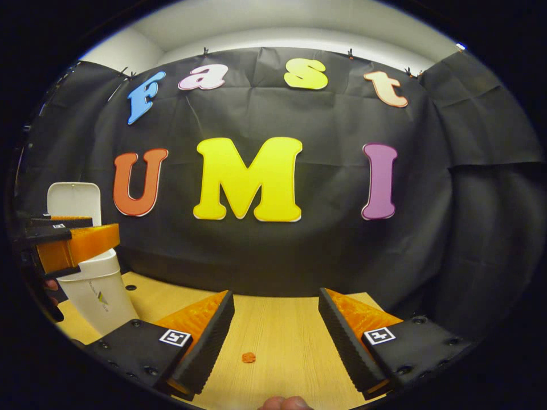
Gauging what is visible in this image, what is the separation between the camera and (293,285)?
1.997 ft

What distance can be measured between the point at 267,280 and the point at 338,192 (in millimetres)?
423

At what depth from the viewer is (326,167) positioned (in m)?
0.558

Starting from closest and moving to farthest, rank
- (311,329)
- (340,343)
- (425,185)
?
(340,343), (311,329), (425,185)

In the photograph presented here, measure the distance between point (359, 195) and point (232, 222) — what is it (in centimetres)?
42.6

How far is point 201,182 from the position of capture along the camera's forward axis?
58.0cm

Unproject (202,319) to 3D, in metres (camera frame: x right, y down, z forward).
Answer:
(-0.045, 0.082, 0.088)

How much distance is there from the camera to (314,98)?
23.36 inches

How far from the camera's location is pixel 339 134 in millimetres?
570

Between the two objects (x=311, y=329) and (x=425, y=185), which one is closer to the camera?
(x=311, y=329)

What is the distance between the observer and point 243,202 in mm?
569

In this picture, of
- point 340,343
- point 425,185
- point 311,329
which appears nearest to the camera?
point 340,343

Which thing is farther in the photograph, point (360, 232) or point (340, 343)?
point (360, 232)

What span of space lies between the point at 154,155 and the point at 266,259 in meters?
0.617

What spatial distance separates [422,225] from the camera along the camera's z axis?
1.806ft

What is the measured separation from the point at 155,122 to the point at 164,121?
1.80 inches

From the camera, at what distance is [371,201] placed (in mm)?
549

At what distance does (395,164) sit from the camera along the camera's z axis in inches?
21.77

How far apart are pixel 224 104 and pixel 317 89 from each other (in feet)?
1.250

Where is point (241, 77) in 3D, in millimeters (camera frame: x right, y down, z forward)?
(-145, -643, 612)

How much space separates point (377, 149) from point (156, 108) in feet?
3.024

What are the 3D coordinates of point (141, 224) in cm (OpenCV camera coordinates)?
(-52.1, 8.0, 57.8)
